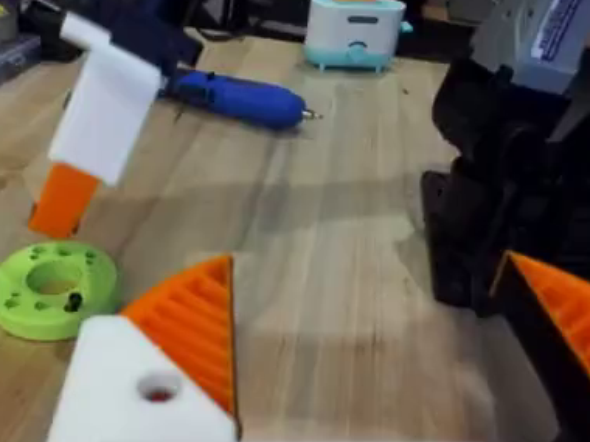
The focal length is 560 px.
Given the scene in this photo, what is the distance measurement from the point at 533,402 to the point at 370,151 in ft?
1.108

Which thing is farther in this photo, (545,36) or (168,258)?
(168,258)

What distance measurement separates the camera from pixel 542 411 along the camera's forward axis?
0.368 m

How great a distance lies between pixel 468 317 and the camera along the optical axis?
434 mm

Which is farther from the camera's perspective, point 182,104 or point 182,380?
point 182,104

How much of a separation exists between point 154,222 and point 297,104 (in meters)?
0.244

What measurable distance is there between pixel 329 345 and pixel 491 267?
0.476 ft

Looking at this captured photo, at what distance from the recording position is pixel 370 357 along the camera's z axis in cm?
38.3

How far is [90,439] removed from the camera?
0.109 metres

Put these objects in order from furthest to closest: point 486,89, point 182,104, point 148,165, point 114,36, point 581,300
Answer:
point 182,104
point 148,165
point 486,89
point 114,36
point 581,300

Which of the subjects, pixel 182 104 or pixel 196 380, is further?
pixel 182 104

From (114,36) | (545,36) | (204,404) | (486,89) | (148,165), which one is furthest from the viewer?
(148,165)

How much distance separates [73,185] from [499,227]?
311 mm

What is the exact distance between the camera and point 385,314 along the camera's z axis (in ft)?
1.383

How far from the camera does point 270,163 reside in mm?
588

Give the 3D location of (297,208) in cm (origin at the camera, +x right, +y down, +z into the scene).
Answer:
(0.2, -1.1, 52.4)

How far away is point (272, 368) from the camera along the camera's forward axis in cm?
36.2

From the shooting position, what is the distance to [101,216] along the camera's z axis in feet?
1.549

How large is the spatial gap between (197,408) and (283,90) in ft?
1.817

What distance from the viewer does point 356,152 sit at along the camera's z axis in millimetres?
637

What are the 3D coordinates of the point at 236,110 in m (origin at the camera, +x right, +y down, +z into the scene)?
(-0.067, -0.126, 0.649)

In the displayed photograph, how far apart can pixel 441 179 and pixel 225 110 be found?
0.820 feet

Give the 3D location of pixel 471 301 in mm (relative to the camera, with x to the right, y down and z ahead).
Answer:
(132, 61, 440)
